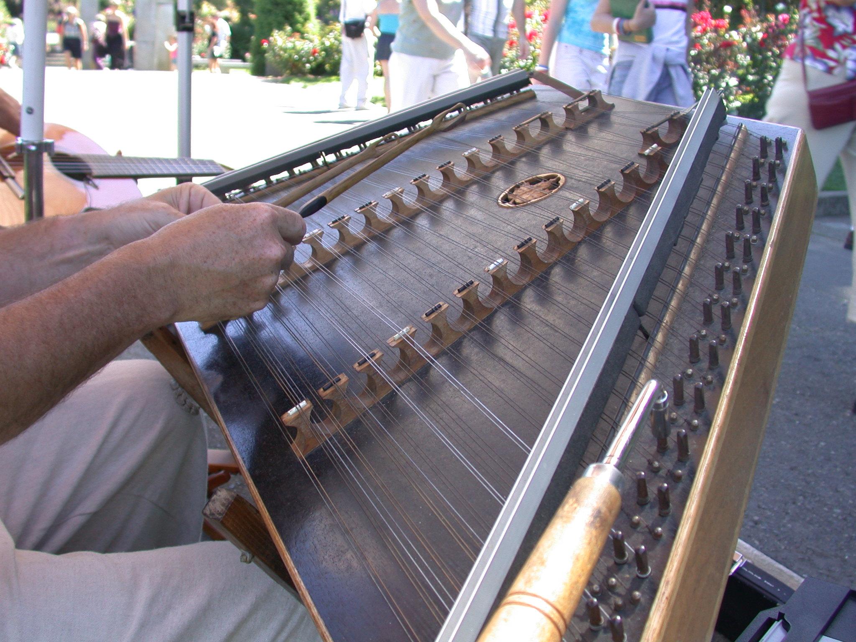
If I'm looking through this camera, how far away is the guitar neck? 1.84 m from the camera.
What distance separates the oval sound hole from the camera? About 1.25 m.
